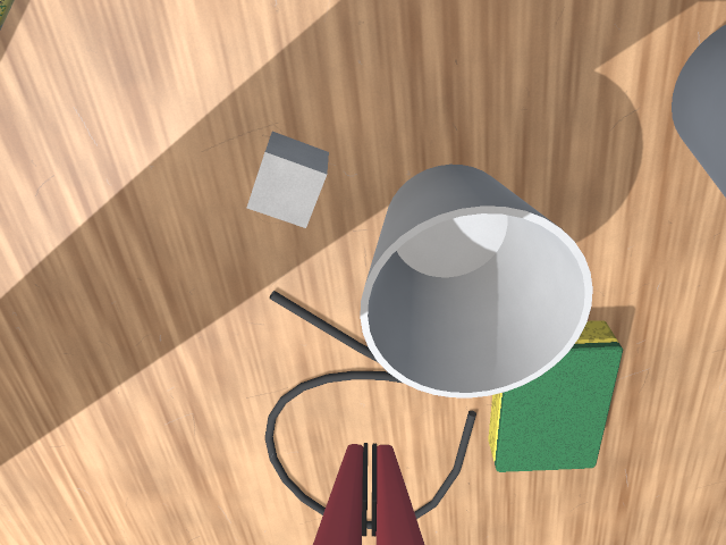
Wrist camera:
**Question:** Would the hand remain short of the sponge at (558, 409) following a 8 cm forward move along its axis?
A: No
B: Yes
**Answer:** B

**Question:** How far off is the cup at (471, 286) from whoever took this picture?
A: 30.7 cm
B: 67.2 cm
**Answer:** A

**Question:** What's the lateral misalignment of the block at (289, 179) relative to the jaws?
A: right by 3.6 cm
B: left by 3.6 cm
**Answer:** B

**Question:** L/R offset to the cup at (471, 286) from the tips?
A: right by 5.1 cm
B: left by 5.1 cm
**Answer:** A

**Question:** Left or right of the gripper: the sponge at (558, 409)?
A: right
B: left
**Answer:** A

